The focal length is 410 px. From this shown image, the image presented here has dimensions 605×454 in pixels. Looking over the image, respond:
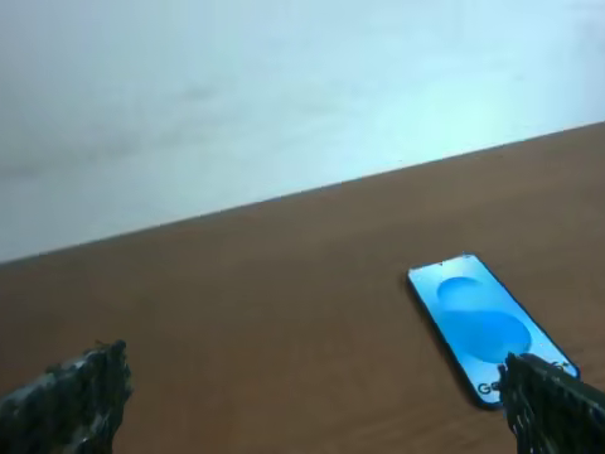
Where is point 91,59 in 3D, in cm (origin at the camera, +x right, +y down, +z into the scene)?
(-25.2, -20.0, 50.0)

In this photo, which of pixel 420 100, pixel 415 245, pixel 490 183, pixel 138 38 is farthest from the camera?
pixel 420 100

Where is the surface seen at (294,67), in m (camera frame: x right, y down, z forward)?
(-0.010, -0.207, 0.531)

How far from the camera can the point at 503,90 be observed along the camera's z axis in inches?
22.94

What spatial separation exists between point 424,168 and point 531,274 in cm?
26.4

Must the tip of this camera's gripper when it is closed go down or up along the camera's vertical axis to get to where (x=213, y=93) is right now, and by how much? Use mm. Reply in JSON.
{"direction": "up", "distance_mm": 206}

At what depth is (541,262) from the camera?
39.1 centimetres

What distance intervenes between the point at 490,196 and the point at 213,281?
357mm

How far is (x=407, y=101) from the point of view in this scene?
0.57 meters

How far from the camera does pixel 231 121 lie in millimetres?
556

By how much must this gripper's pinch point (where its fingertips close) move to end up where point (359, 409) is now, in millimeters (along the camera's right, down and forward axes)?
(39, 102, 207)

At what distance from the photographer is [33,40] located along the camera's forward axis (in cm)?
48.3

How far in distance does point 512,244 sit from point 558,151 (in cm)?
24.6

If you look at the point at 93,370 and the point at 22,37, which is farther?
the point at 22,37

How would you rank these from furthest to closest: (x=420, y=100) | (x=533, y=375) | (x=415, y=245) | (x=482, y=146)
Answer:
(x=482, y=146), (x=420, y=100), (x=415, y=245), (x=533, y=375)

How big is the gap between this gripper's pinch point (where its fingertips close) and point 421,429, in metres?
0.23

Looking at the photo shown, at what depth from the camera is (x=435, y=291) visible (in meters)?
0.38

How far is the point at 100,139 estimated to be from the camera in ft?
1.79

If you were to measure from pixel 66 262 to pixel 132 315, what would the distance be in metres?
0.19

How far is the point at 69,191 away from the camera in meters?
0.57

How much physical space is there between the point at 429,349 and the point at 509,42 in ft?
1.49

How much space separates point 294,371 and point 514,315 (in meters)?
0.19

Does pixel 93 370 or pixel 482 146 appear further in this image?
pixel 482 146

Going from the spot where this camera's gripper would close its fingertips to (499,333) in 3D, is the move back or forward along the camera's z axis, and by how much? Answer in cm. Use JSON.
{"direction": "forward", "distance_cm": 22.6}

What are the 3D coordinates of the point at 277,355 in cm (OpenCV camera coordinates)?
(-2.1, 11.3, 36.1)

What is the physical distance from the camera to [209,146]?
1.865ft
